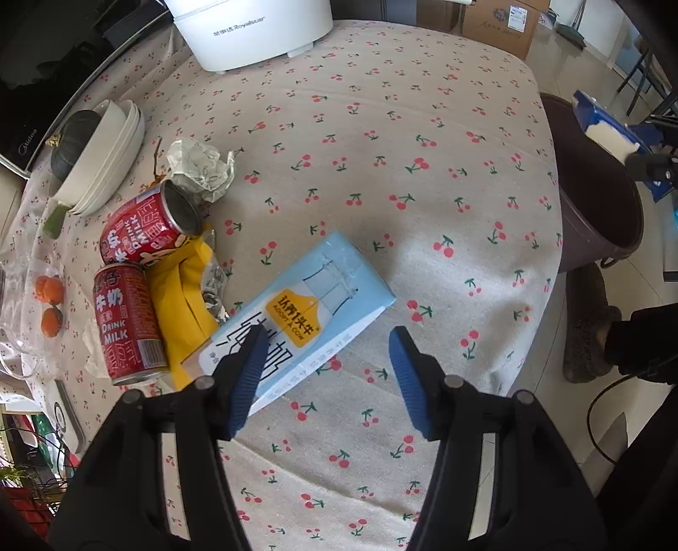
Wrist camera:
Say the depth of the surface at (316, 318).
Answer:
~11.6 centimeters
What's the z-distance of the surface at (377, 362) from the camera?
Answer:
~15.1 centimeters
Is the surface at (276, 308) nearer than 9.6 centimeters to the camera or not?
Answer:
No
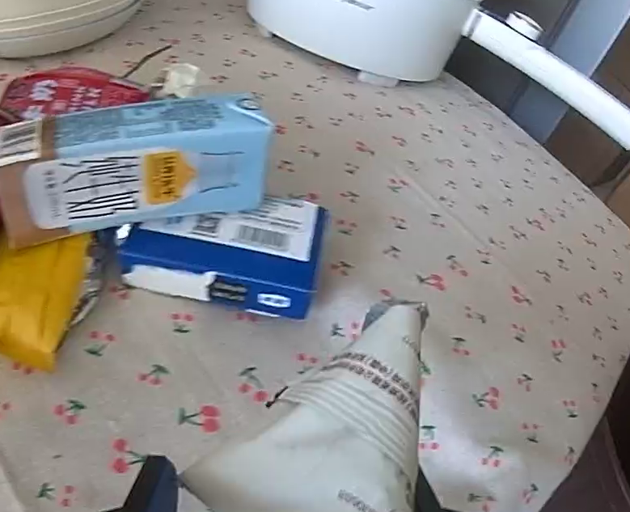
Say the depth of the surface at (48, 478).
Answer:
~15.5 centimeters
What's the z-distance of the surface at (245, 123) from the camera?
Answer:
~20.7 centimeters
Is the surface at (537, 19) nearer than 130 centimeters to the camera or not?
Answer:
Yes
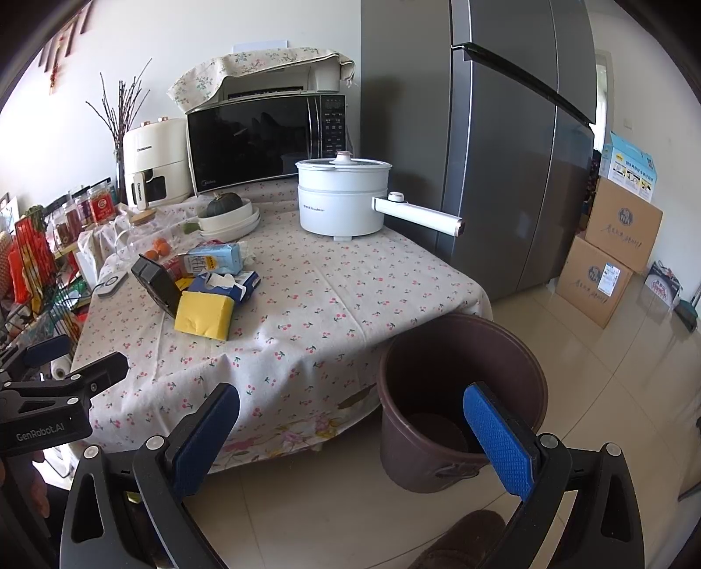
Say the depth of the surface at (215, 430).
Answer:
~8.2 centimeters
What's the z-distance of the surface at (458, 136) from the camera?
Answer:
~50.8 centimeters
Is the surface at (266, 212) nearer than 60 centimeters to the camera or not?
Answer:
No
